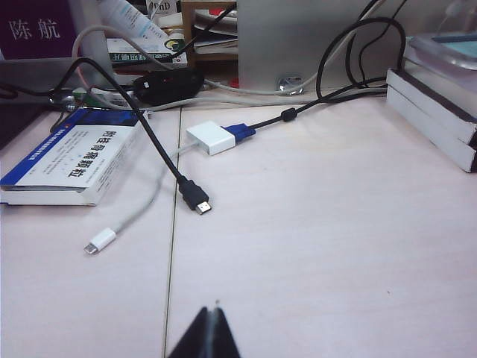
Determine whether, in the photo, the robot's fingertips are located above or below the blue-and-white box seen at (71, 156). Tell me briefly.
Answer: In the photo, the robot's fingertips are below the blue-and-white box seen at (71, 156).
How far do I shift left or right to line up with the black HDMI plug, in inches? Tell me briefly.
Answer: From here, 1.6 inches left.
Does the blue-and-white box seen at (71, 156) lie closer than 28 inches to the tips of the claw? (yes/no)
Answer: Yes
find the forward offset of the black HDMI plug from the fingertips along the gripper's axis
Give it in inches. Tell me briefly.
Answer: Around 8.5 inches to go.
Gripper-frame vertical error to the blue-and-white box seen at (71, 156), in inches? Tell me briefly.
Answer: You'd move 3.2 inches down.
